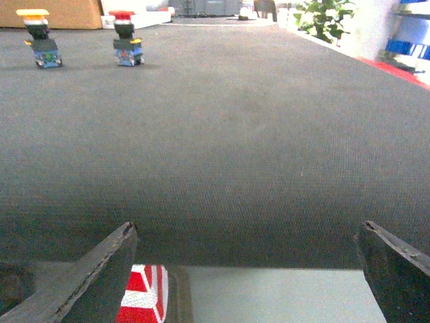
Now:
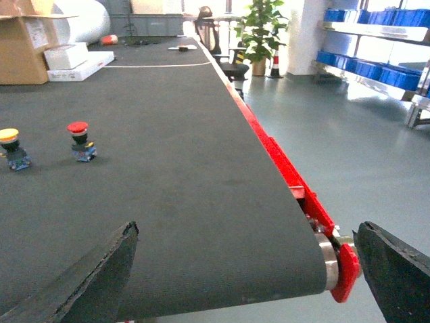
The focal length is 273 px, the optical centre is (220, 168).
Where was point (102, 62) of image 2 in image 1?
[158, 20]
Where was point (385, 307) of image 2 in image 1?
on the gripper
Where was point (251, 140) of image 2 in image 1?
[351, 64]
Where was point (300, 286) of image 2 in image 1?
out of view
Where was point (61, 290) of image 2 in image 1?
on the gripper
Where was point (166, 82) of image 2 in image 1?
[227, 31]
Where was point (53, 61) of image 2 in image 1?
[108, 5]
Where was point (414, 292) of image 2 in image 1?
on the gripper
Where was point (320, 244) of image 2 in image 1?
out of view
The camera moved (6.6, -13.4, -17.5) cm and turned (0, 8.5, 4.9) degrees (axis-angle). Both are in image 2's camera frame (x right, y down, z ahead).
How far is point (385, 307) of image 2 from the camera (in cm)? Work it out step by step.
Same point in image 1: it moves with the camera, so can't triangulate
Estimated depth: about 8.7 cm
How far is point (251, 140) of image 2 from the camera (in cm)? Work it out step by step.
Same point in image 1: (351, 64)
Lens distortion: small
Corrected for the turn = (351, 64) rotated by (0, -8.5, -4.9) degrees = (296, 61)
Disparity in y = 61 - 140 = -79 px
Pixels from centre = 61 - 168 = -107 px
Depth = (focal length * move down - pixels from centre * move ahead) / disparity = (273 * (-13.4) - (-107) * (-17.5)) / (-79) = (-3658.2 - 1872.5) / (-79) = -5530.7 / (-79) = 70.0 cm
